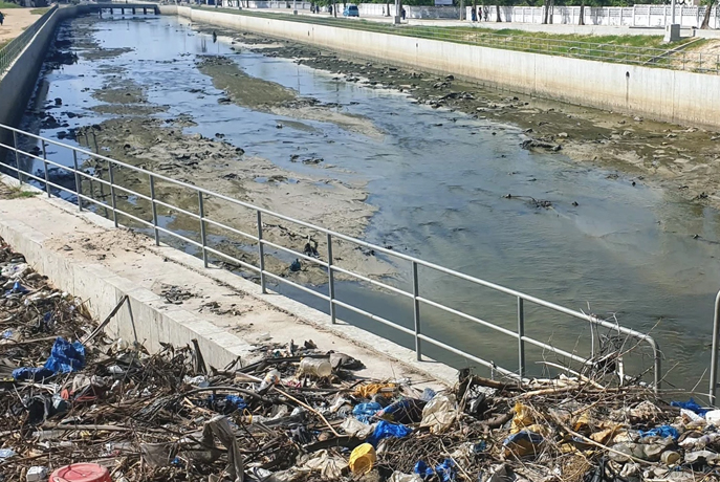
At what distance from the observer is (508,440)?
5967 millimetres

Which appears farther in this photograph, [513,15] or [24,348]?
[513,15]

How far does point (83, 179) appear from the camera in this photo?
22.2 m

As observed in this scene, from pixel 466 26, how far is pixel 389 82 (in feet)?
49.9

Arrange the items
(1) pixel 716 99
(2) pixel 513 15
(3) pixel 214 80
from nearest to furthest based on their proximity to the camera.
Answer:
(1) pixel 716 99 < (3) pixel 214 80 < (2) pixel 513 15

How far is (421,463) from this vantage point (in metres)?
5.86

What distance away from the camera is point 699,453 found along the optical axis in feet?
18.7

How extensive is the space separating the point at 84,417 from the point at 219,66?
51.5 m

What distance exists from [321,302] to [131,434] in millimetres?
7562

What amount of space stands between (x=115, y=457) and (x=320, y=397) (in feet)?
5.54

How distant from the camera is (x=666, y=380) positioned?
10907 millimetres

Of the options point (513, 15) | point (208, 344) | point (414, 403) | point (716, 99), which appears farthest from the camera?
point (513, 15)

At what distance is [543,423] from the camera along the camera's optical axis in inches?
241

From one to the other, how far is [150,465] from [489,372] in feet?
19.6

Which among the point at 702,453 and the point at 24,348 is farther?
the point at 24,348

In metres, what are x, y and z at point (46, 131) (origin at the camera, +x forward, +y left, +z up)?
(32.03, 10.99, 3.85)

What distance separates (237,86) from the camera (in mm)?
45485

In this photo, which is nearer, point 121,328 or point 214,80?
point 121,328

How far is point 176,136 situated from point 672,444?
25222mm

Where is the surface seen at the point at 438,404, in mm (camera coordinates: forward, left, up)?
(6514, -548, -1146)

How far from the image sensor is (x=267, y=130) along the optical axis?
1235 inches

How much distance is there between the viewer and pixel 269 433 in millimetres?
6338

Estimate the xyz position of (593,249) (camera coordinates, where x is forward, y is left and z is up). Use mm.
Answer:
(17179, -4268, -162)
